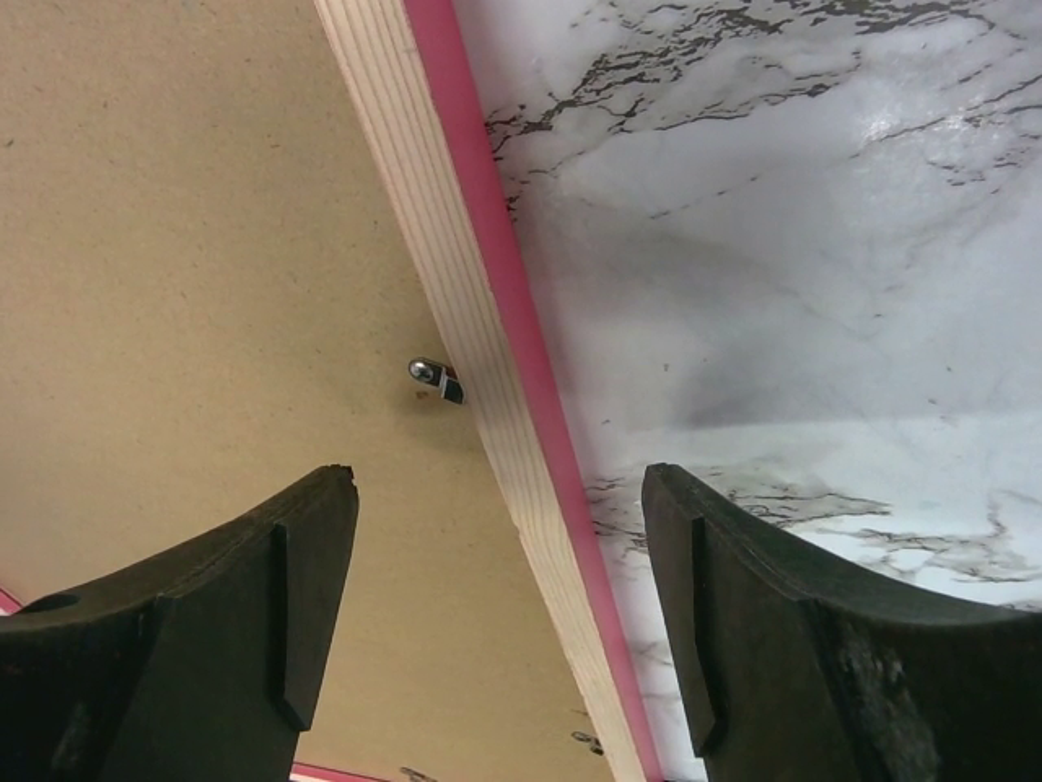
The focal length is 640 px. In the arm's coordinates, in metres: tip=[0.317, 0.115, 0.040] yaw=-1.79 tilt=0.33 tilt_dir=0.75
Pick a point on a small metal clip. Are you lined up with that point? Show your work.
Small metal clip: pixel (425, 370)
Going straight down, the gripper lands at: (506, 462)
Error right in the image ≈ -0.024 m
Error up in the image ≈ 0.014 m
Image right, in the arm's axes = (cos(yaw), sin(yaw)) = (cos(-1.79), sin(-1.79)) = (-0.217, -0.976)
Image up, in the arm's axes = (-sin(yaw), cos(yaw)) = (0.976, -0.217)
Move = error right × image right + error up × image up = -0.024 × (-0.217, -0.976) + 0.014 × (0.976, -0.217) = (0.019, 0.020) m
New position = tip + move = (0.317, 0.115) + (0.019, 0.020) = (0.336, 0.135) m
Distance to move = √(0.019² + 0.020²) = 0.028 m
Lined up (within 0.02 m)? 0.028 ≥ 0.02, so no
